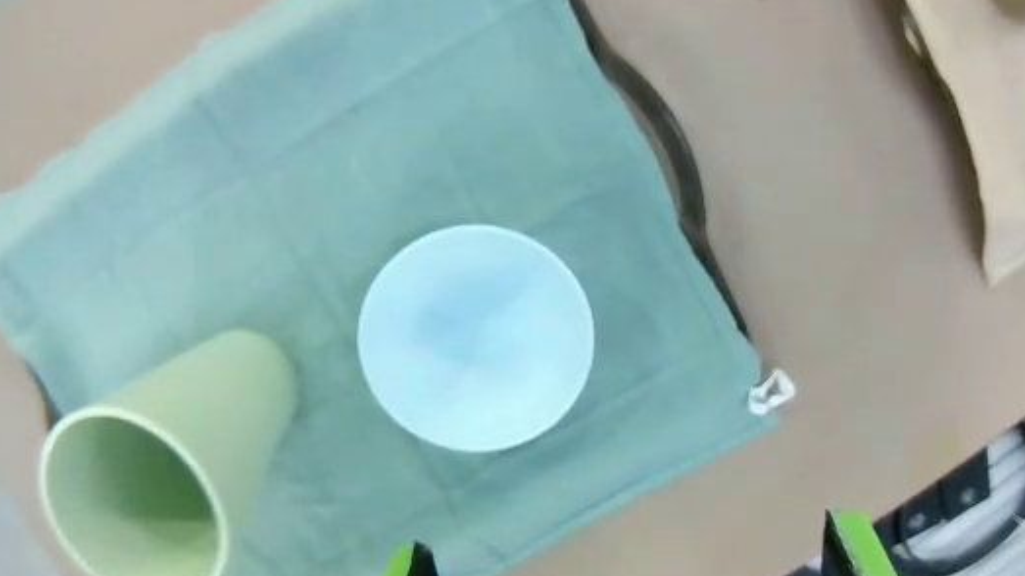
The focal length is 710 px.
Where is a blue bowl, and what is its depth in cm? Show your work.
Position in the image: (477, 337)
Endpoints: (357, 337), (594, 337)
Apparent size = 594 - 357 = 237 px
True size ≈ 11.5 cm
Depth = focal length × true size / apparent size = 710 × 11.5 / 237 = 34.5 cm
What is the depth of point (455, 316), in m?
0.336
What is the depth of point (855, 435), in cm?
44.3
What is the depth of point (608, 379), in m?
0.398
